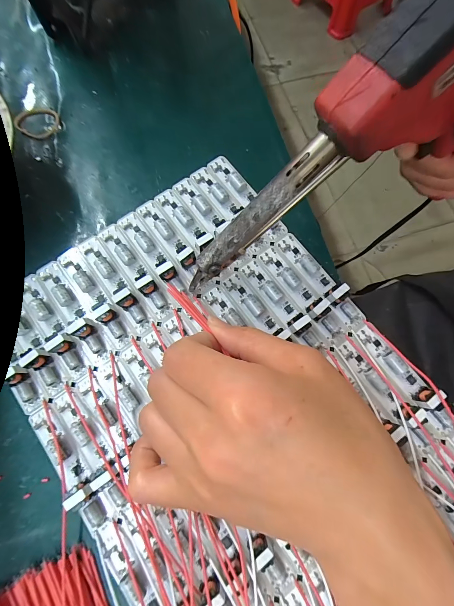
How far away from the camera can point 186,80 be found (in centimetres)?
23.3

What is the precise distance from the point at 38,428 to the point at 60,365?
35mm

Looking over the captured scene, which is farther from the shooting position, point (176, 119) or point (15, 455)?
point (176, 119)

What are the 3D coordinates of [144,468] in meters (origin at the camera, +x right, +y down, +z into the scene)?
(-0.035, 0.071, 0.124)

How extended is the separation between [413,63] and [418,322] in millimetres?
292

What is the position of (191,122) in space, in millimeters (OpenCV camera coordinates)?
(-28, -142, 227)

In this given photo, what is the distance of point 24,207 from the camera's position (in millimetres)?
201

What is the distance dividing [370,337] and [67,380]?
0.184 meters

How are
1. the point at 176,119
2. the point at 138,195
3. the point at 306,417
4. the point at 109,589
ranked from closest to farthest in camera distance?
the point at 306,417 → the point at 109,589 → the point at 138,195 → the point at 176,119

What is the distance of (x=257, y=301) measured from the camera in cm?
17.5

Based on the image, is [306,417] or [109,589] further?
[109,589]

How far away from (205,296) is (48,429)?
0.382 feet

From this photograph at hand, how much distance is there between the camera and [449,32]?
0.305ft

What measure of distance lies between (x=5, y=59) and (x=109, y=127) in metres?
0.117

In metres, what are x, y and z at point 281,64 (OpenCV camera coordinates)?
(0.244, -1.055, 1.279)

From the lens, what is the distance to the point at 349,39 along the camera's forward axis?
1294mm

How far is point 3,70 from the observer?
0.239 metres

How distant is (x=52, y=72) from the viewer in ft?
0.772

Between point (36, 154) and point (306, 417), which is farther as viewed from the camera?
point (36, 154)

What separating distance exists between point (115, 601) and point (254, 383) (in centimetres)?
14.1

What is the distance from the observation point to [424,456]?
16.0cm

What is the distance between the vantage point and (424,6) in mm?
95

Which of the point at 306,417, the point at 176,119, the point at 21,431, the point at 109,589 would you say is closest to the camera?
the point at 306,417
